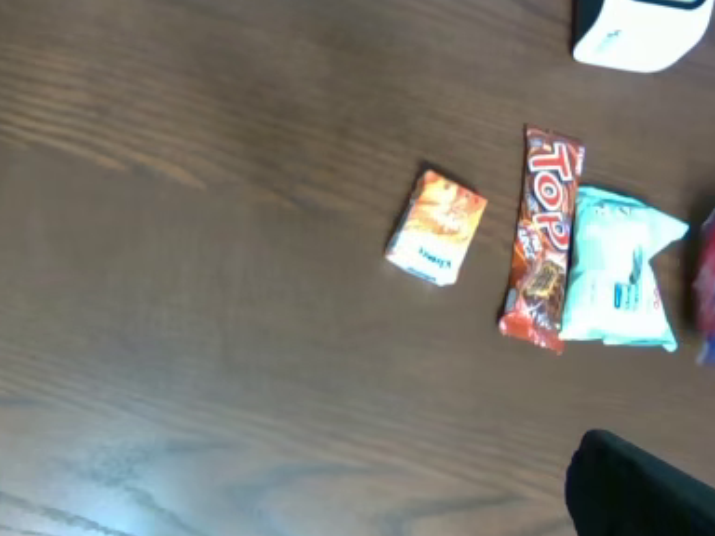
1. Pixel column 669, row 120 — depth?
560 mm
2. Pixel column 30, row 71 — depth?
440 mm
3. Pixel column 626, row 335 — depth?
484 mm
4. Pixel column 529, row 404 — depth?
498 mm
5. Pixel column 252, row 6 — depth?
488 mm
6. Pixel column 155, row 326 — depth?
439 mm
